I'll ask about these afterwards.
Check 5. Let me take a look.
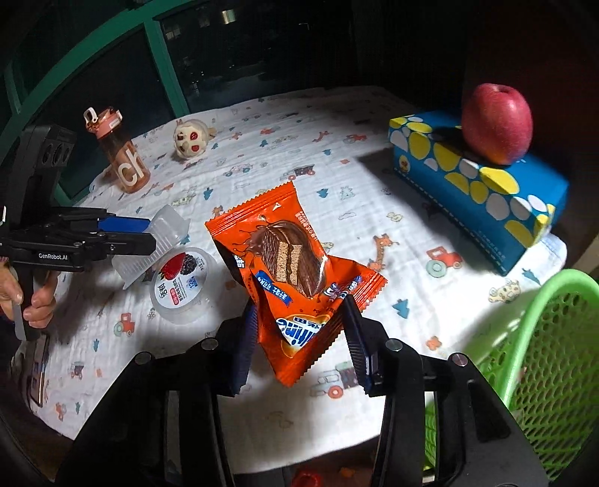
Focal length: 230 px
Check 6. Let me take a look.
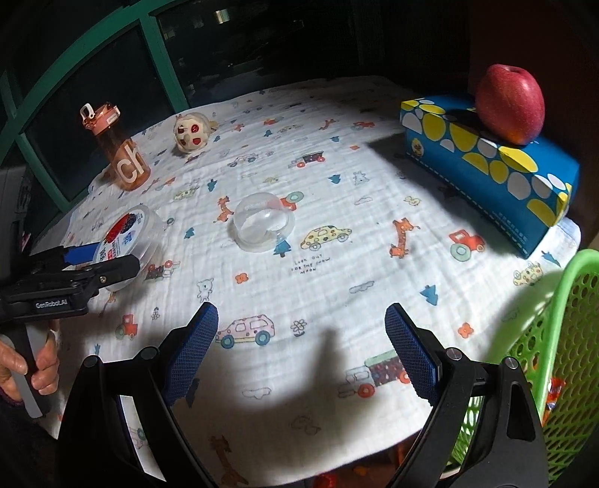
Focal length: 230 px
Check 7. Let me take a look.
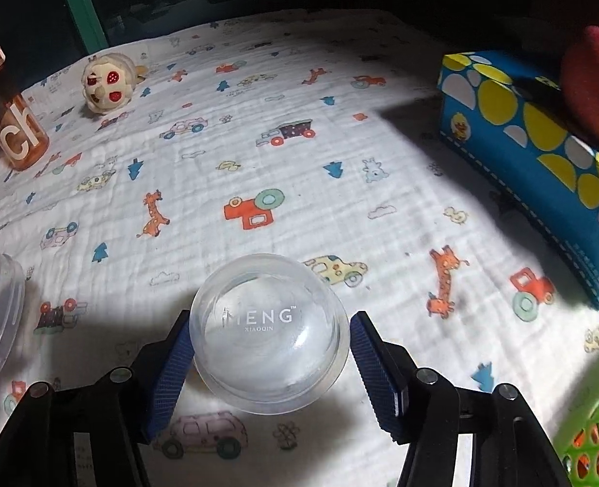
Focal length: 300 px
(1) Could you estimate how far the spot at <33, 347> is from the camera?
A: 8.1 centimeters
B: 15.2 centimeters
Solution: B
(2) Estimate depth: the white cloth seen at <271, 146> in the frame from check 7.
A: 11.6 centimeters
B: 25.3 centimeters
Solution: B
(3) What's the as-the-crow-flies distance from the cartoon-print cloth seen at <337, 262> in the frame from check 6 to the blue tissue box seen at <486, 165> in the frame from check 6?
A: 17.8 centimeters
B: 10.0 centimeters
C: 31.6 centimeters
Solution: A
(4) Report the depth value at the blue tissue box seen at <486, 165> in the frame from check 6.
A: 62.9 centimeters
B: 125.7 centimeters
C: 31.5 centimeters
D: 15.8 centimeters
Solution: D
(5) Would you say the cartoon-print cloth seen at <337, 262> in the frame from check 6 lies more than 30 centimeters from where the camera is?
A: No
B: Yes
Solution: A
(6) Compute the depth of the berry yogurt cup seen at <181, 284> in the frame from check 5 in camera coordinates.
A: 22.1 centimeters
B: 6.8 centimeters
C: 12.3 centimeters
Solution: A
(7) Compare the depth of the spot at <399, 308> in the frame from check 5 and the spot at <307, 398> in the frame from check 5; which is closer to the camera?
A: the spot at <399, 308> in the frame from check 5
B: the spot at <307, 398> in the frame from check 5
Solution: B
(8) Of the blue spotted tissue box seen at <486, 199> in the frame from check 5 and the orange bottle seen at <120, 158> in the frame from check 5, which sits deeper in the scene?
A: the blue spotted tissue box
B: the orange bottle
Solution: B
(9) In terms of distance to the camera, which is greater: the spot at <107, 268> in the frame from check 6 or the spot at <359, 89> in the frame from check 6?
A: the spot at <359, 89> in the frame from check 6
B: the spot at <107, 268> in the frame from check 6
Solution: A
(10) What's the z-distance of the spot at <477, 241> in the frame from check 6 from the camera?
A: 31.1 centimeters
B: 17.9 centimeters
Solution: B
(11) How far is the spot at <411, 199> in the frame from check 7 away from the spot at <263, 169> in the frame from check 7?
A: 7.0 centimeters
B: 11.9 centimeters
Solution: B
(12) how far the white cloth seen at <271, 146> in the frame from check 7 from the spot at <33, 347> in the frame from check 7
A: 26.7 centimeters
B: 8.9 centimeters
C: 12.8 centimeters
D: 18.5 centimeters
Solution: A
